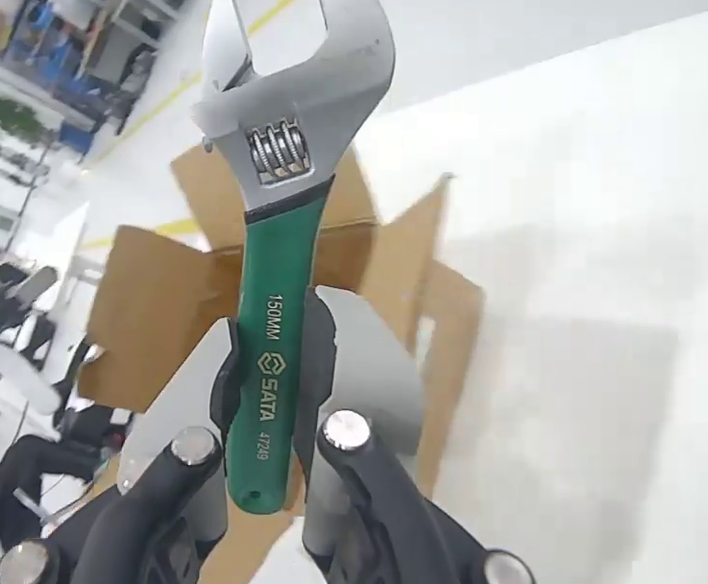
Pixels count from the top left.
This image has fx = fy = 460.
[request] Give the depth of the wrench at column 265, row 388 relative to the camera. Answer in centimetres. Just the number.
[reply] 12.5
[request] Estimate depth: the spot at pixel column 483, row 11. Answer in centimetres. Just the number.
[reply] 157.8
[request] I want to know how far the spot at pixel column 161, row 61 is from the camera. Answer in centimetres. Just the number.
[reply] 491.0
